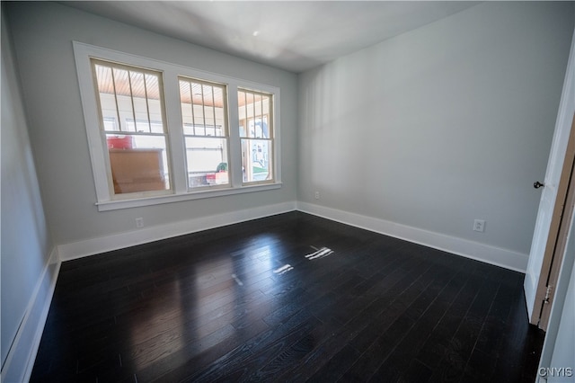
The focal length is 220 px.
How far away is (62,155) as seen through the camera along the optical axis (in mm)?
2506

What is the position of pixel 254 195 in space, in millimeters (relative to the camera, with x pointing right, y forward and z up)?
(-612, 4195, -75)

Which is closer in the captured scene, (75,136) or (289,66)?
(75,136)

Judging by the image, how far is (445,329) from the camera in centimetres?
158

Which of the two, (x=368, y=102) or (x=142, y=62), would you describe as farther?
(x=368, y=102)

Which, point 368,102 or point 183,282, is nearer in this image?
point 183,282

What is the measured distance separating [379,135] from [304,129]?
5.23ft

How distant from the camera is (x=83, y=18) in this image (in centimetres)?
245

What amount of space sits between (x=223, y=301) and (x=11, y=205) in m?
1.61

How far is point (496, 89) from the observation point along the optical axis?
2.30 meters

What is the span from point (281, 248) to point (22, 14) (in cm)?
357

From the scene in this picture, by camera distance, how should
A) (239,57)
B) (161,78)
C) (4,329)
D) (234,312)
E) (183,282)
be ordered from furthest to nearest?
(239,57), (161,78), (183,282), (234,312), (4,329)

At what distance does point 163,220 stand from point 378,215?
3.19 m

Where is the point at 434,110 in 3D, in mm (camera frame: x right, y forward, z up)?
(1792, 2744, 992)

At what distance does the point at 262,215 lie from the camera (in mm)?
4324

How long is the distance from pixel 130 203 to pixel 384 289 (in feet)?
10.3

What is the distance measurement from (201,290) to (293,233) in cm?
168

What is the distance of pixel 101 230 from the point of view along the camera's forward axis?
2785 mm

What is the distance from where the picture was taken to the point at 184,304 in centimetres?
185

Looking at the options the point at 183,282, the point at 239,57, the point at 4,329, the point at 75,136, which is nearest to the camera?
the point at 4,329

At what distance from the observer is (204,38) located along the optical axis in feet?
9.87

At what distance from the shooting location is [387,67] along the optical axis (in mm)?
3096

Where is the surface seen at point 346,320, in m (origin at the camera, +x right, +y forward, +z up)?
(0.44, 1.67, -0.96)
